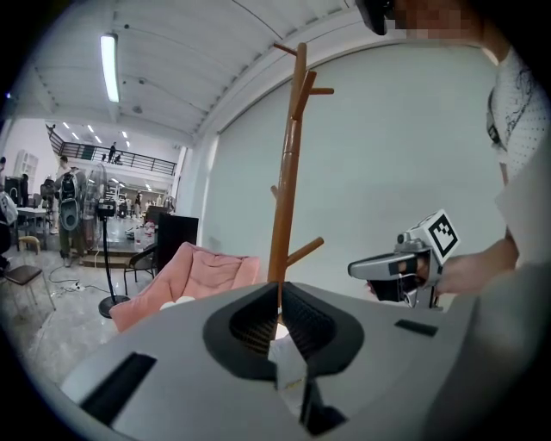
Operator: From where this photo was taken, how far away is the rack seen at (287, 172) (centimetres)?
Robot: Roughly 21.8cm.
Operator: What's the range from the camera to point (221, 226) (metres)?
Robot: 1.425m or so.
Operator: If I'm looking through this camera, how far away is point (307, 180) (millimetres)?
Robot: Close to 749mm.
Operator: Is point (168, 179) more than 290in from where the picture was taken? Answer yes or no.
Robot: No
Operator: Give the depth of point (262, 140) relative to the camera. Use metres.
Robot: Maybe 1.095m.
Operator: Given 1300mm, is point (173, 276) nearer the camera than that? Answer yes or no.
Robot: Yes
